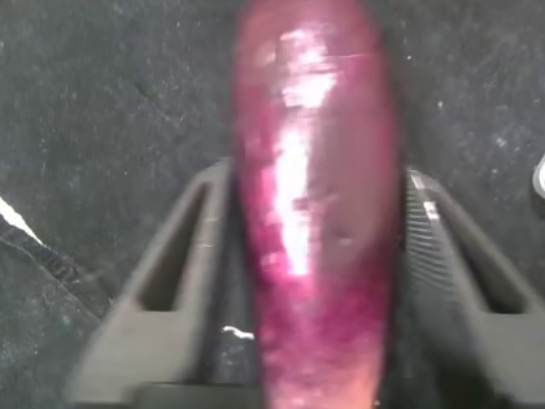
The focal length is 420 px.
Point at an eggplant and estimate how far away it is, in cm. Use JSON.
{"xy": [317, 123], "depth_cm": 9.6}
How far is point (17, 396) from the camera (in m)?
0.123
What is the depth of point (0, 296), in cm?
12.6
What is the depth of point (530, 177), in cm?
13.9
